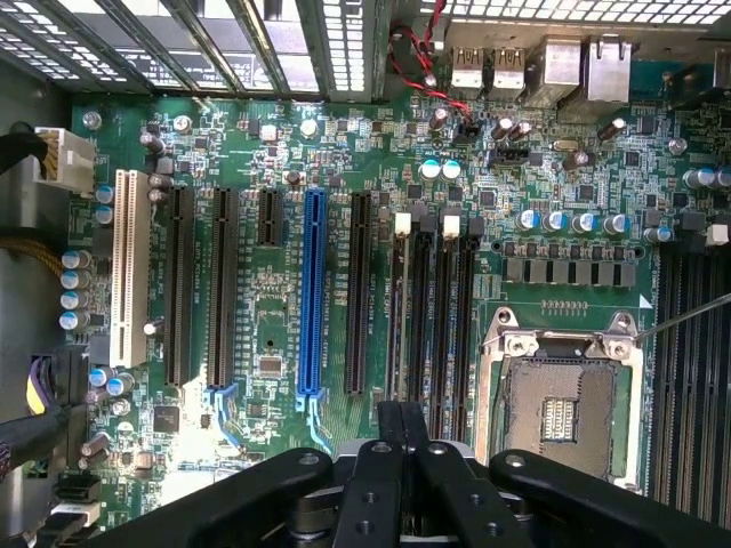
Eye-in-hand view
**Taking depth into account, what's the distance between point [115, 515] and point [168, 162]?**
167 millimetres

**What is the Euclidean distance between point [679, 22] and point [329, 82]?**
134 millimetres

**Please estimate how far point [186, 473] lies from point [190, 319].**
72 millimetres

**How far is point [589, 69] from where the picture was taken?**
176 millimetres

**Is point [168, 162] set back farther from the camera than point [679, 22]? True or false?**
true

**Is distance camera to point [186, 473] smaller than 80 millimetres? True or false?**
false

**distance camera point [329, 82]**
185 millimetres

